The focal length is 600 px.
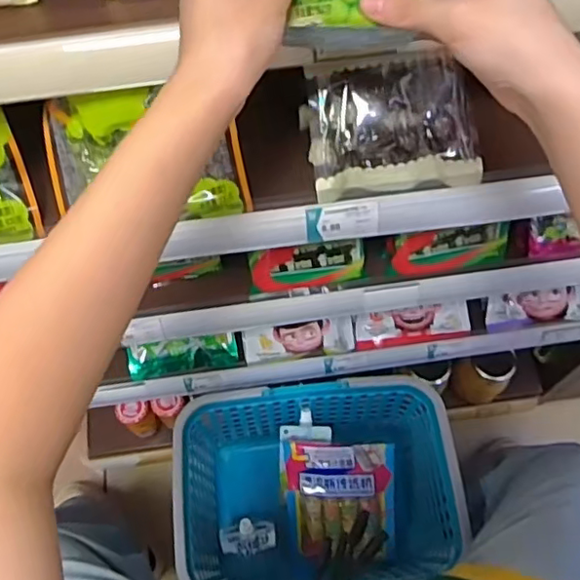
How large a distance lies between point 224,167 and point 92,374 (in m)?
0.273

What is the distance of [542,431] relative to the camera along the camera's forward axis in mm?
1201

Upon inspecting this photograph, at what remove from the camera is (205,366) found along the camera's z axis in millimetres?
917

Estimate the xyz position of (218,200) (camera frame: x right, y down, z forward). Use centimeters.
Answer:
(-6.7, -8.4, 55.8)

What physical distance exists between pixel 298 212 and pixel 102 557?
0.509 m

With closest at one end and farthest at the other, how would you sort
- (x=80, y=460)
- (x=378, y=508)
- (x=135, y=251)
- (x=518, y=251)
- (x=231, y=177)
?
(x=135, y=251) → (x=231, y=177) → (x=518, y=251) → (x=378, y=508) → (x=80, y=460)

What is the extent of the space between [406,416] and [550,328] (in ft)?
0.854

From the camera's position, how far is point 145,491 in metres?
1.241

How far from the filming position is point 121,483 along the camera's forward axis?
4.077ft

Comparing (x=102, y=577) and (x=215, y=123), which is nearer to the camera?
(x=215, y=123)

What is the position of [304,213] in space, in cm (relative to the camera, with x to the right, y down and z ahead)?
(1.3, -7.2, 56.9)

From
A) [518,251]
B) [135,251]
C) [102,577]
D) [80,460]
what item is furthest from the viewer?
[80,460]

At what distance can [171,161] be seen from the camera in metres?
0.317

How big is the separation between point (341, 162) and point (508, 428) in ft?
2.847

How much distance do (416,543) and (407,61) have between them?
748mm

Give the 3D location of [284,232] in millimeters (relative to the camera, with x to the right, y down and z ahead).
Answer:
(-6, -55, 576)

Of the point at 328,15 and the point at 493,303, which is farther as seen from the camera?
the point at 493,303

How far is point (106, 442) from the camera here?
1123mm

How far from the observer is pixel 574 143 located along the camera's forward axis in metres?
0.340

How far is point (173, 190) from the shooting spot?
32.3 cm

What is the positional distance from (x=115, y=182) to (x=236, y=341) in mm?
622

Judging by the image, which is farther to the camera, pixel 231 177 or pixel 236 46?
pixel 231 177

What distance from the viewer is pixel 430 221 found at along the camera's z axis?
58.8 centimetres
